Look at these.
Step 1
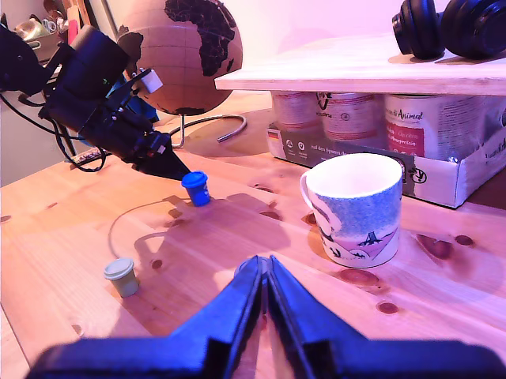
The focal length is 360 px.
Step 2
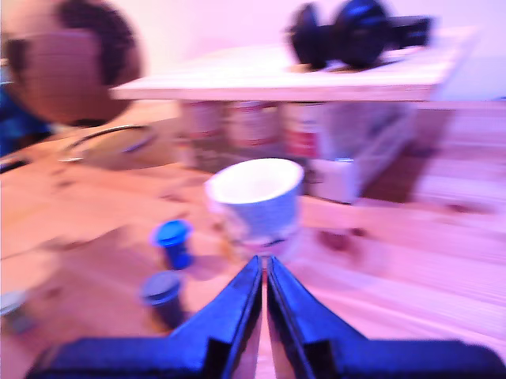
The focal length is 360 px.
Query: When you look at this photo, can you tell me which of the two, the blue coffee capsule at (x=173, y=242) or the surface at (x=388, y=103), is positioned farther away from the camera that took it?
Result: The surface at (x=388, y=103)
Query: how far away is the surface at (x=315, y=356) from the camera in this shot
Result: 6.4 centimetres
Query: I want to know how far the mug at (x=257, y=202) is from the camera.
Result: 32.6 centimetres
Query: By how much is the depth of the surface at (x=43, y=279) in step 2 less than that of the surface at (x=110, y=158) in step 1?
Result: 41.7 centimetres
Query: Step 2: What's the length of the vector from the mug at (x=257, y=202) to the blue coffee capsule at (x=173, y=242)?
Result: 9.9 centimetres
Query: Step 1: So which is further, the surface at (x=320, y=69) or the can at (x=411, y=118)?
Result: The surface at (x=320, y=69)
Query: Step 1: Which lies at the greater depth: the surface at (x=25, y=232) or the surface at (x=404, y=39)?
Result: The surface at (x=25, y=232)
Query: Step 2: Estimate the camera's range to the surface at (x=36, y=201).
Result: 59.9 centimetres
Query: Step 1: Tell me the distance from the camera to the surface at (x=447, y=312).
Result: 29.3 centimetres
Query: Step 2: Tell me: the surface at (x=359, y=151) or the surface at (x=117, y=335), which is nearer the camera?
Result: The surface at (x=117, y=335)
